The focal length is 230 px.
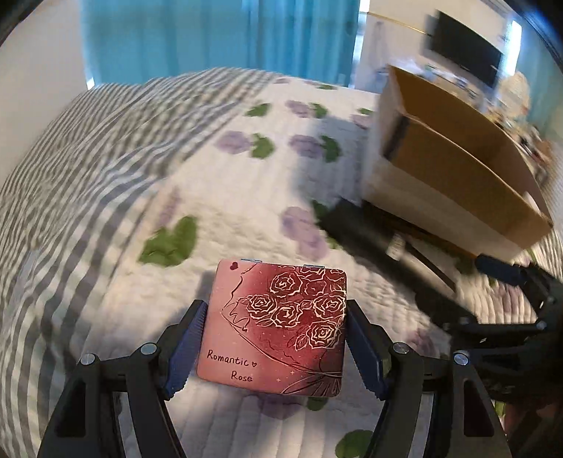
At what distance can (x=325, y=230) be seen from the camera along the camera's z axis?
0.188 metres

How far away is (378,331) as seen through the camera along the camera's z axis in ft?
0.275

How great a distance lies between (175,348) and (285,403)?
0.093 m

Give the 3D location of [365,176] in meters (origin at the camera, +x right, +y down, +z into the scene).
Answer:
(0.078, -0.050, 0.198)

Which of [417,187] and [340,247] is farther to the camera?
[340,247]

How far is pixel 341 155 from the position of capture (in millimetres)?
251

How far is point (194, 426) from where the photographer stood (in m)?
0.090

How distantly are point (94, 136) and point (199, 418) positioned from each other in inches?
16.87

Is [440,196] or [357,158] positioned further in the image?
[357,158]

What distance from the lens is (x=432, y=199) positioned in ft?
0.510

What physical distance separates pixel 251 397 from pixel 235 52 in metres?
2.005

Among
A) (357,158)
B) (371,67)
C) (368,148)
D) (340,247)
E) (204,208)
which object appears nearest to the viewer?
(204,208)

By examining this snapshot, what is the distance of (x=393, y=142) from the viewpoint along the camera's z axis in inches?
5.51

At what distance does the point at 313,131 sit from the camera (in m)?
0.266

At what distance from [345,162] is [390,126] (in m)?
0.108

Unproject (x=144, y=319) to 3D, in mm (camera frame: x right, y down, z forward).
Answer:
(-79, 51, 106)

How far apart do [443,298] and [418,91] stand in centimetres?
26.3

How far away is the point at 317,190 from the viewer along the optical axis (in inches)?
8.20

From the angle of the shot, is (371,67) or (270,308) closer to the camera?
(270,308)

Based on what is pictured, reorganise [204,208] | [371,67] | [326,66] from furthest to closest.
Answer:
[326,66] > [371,67] > [204,208]

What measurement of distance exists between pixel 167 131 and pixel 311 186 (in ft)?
0.604

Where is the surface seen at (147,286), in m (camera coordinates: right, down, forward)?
(-0.080, 0.033, 0.114)

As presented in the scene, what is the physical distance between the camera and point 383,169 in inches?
6.27
